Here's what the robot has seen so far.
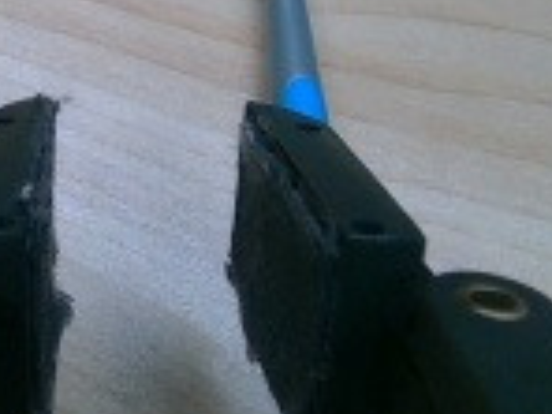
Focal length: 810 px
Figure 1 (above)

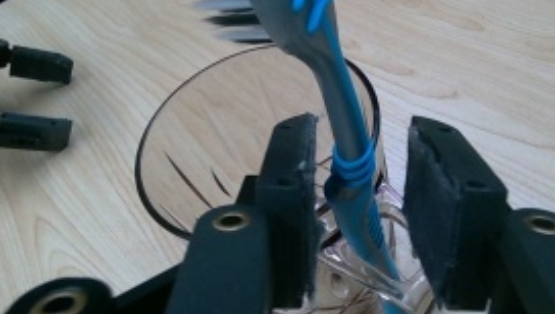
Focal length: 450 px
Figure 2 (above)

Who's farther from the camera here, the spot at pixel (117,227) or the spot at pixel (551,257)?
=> The spot at pixel (117,227)
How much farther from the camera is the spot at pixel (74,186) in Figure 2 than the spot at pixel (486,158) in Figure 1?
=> 5.5 in
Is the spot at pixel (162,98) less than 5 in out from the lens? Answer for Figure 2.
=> No
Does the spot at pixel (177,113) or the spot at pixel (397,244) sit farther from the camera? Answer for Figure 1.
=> The spot at pixel (177,113)
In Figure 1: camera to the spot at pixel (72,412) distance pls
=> 4.7 in
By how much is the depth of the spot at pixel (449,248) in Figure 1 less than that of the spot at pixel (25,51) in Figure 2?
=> 7.7 in
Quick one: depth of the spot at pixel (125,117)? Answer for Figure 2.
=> 12.7 in
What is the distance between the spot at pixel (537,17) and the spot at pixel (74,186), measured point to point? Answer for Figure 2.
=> 12.4 in
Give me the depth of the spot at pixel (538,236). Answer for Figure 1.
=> 5.9 in
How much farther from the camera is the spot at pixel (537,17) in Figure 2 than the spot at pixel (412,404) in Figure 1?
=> 7.4 in
